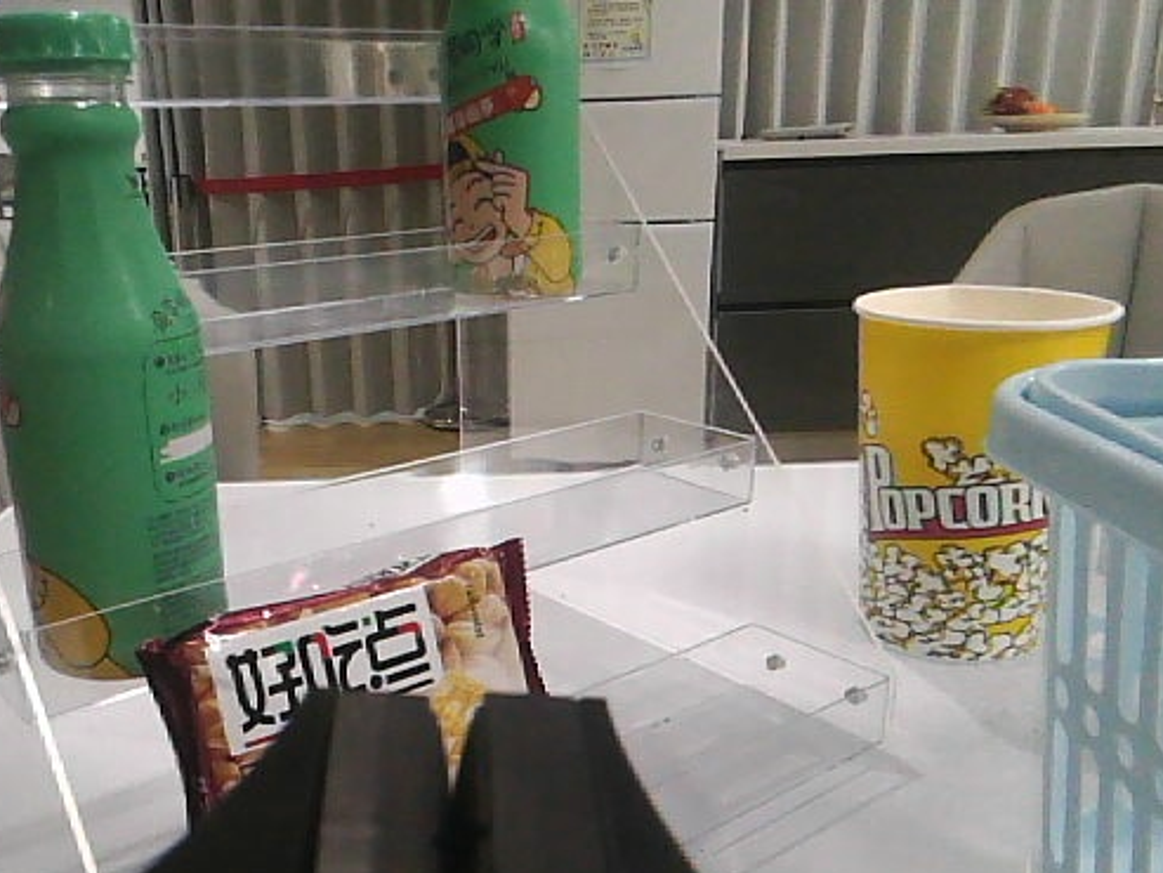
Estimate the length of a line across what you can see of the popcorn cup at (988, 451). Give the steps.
True size ≈ 19.6 cm
Opposite edges: (988, 286), (988, 657)
Size in the image = 657 − 286 = 371 px
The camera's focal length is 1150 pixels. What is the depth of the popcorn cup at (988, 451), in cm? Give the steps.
Distance from the camera = focal length × true size / size in the image = 1150 × 19.6 / 371 = 60.8 cm
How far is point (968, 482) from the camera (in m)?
0.557
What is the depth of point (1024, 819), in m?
0.466
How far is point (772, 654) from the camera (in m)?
0.610
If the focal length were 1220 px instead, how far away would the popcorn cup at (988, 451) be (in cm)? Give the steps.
Distance from the camera = focal length × true size / size in the image = 1220 × 19.6 / 371 = 64.5 cm
